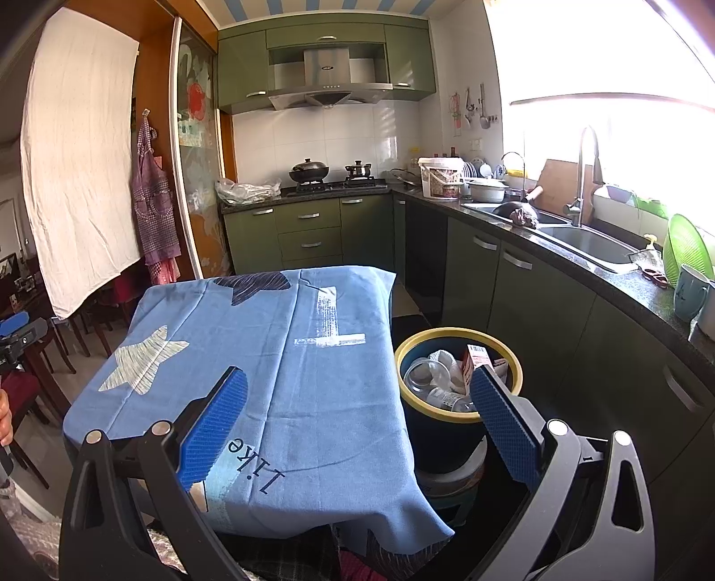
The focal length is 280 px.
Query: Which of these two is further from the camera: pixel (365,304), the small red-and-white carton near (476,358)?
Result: Pixel (365,304).
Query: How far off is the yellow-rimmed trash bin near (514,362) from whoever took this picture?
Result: ~41.7 centimetres.
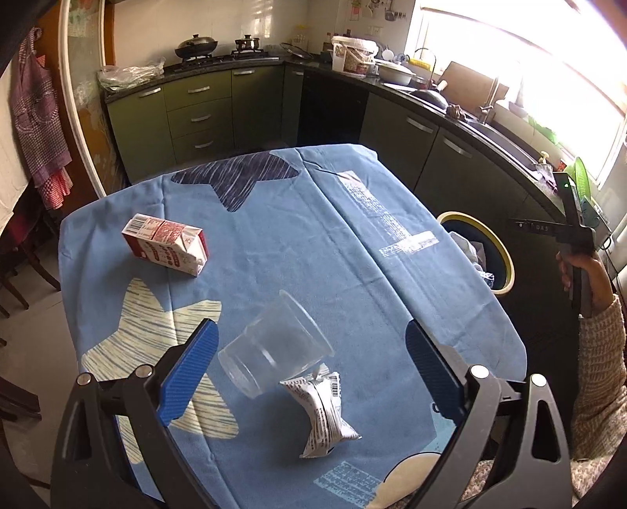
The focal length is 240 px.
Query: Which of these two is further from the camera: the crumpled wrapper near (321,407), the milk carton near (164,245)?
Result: The milk carton.
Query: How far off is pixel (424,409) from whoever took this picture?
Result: ~20.0 centimetres.
